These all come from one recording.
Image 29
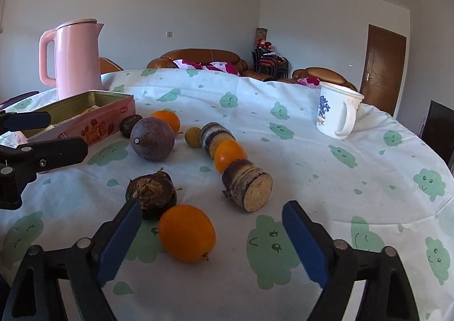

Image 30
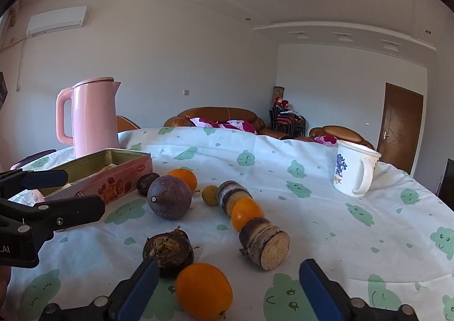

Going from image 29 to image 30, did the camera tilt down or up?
Up.
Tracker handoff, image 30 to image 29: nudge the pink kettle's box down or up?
Up.
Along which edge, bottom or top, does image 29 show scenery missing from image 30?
Bottom.
